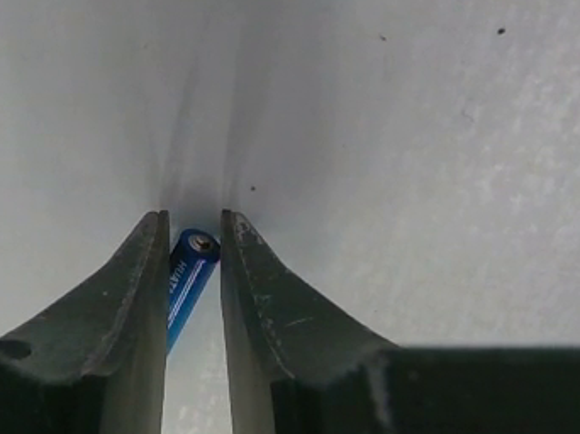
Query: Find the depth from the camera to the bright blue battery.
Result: 0.153m
